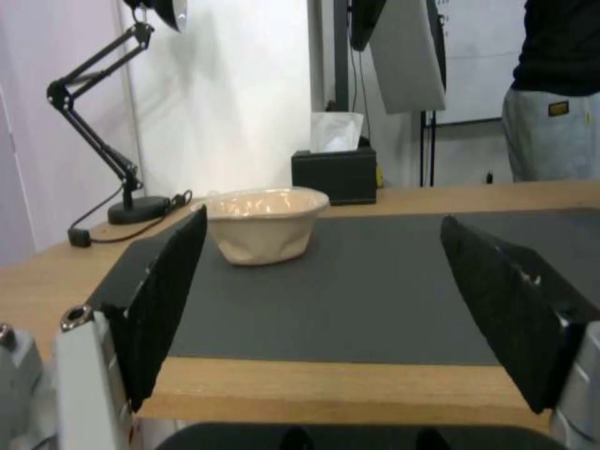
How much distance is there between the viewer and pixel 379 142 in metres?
2.866

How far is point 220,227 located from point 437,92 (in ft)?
5.276

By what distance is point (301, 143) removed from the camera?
2.830 feet

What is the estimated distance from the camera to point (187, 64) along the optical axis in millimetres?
864

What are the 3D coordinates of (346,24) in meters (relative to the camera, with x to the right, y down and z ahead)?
(0.140, -0.460, 0.914)

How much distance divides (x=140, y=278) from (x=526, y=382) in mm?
110

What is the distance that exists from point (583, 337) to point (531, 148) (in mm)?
1262

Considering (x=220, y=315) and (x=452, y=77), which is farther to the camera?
(x=452, y=77)

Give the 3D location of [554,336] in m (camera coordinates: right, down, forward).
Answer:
(0.061, 0.020, 0.073)

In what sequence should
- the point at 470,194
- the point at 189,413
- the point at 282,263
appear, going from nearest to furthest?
the point at 189,413 → the point at 282,263 → the point at 470,194

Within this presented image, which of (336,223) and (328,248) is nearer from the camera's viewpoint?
(328,248)

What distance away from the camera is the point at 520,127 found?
3.570 feet

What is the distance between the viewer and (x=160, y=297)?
3.66 inches

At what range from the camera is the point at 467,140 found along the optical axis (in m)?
2.713

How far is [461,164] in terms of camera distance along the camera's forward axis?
2.759 meters

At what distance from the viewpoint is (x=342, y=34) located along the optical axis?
92.3 cm

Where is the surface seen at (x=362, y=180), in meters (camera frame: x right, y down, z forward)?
(0.146, -0.082, 0.708)

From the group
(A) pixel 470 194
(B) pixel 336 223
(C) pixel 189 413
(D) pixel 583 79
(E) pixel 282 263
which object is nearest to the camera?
(C) pixel 189 413

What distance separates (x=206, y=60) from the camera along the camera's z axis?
855 mm

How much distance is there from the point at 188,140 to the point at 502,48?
2.680 m

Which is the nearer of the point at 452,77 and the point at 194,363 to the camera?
the point at 194,363

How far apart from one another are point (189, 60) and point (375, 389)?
847 mm

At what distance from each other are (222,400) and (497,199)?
66.7 centimetres
